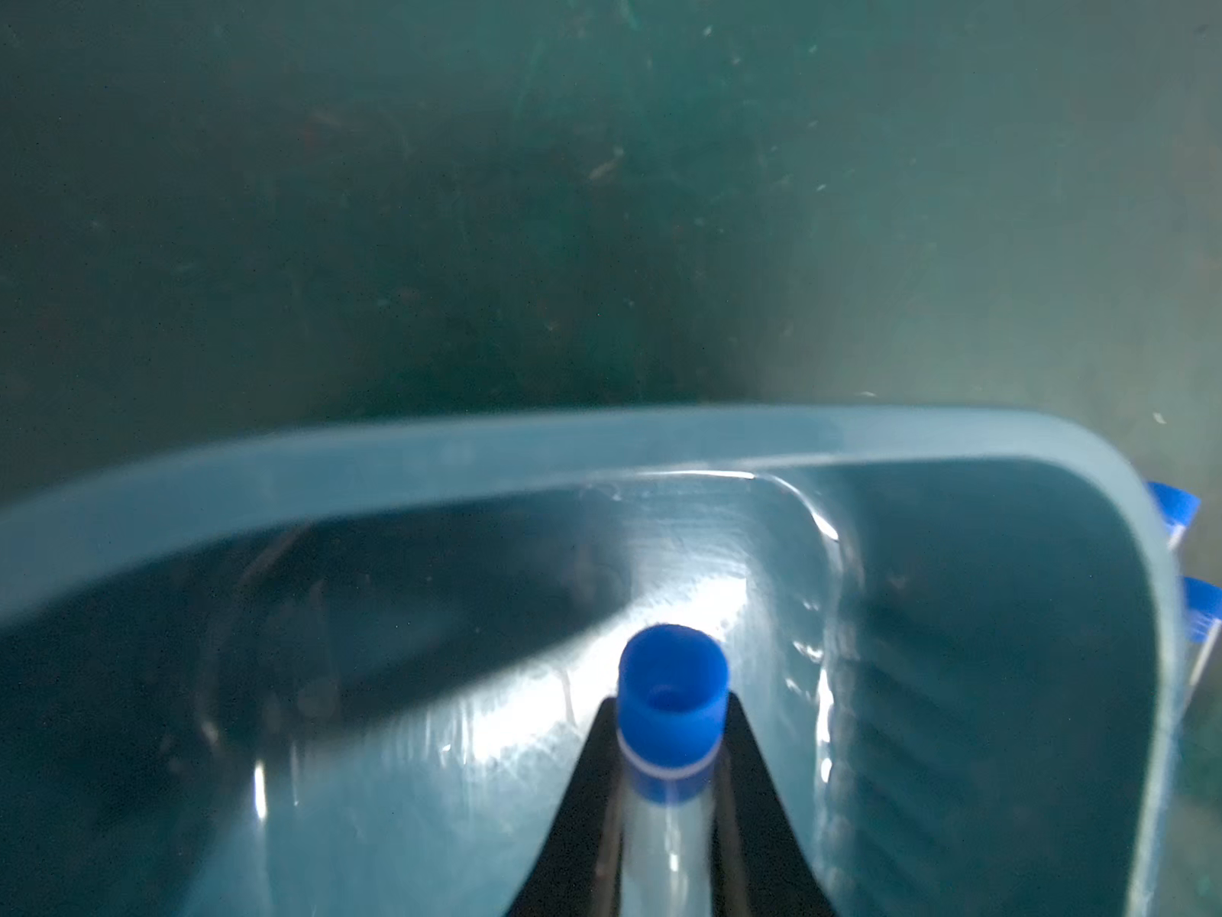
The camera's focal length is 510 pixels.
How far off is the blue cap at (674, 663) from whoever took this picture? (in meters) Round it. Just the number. 0.07
